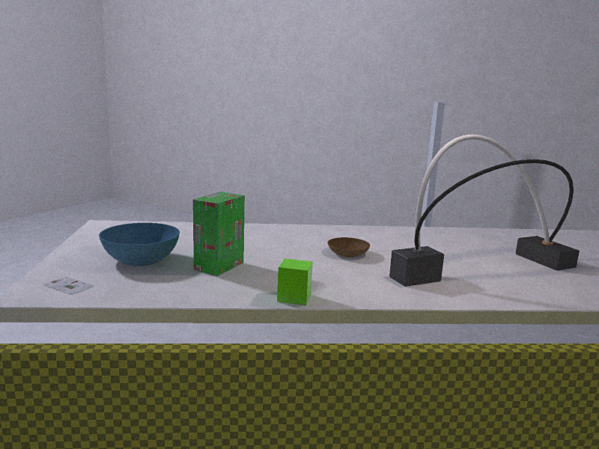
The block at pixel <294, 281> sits 980 mm from the camera.
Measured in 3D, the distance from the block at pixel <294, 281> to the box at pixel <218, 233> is 214 mm.
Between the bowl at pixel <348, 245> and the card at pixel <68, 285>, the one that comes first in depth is the card.
